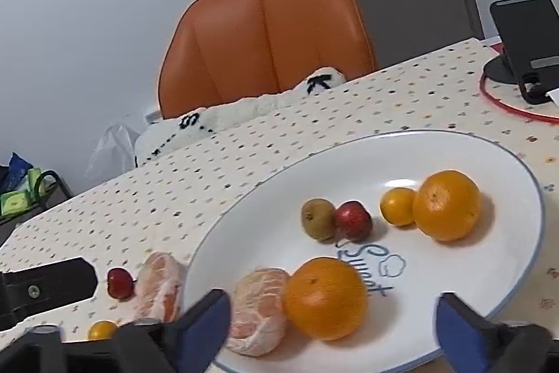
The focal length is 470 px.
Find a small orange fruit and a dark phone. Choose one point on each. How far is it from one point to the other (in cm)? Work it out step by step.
Small orange fruit: at (325, 292), depth: about 22.0 cm
Dark phone: at (540, 54), depth: about 38.9 cm
Difference across the image: about 25.6 cm
Depth difference = 38.9 - 22.0 = 16.9 cm
Straight-line distance = sqrt(difference across the image^2 + depth difference^2) = sqrt(25.6^2 + 16.9^2) = 30.7 cm
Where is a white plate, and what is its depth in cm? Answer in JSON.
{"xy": [406, 269], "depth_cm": 26.3}
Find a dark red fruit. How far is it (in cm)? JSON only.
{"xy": [118, 281], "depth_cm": 33.8}
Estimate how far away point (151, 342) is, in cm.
8.3
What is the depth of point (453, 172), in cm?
26.2
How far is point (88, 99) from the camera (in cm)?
172.4
